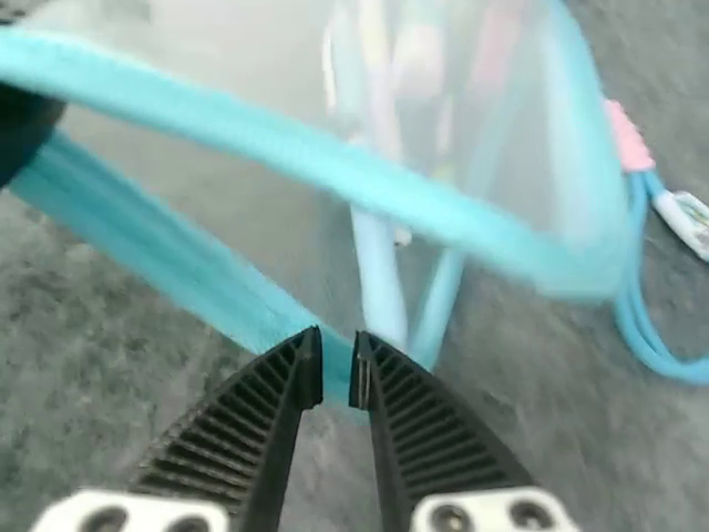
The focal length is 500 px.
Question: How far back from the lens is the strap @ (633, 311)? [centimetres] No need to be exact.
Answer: 19 centimetres

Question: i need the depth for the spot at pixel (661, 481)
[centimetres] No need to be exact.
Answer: 18 centimetres

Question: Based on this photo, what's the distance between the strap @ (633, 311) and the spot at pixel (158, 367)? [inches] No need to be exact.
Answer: 7 inches

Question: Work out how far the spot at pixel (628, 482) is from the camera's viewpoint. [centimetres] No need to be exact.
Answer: 17 centimetres

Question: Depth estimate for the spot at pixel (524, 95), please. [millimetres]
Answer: 213 millimetres

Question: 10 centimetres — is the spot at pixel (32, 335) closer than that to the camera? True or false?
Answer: False

